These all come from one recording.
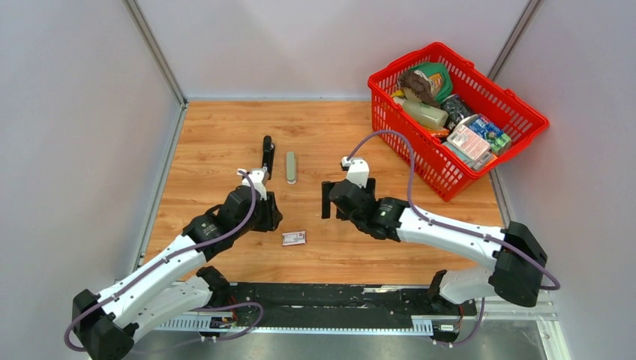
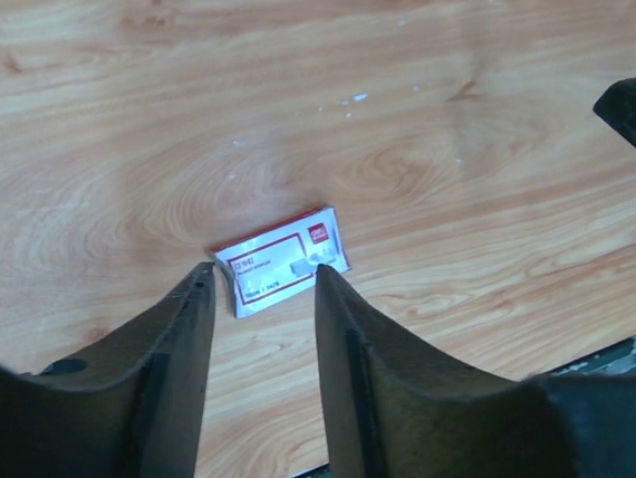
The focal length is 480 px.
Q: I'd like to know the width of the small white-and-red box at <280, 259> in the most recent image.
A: roughly 3.9 cm
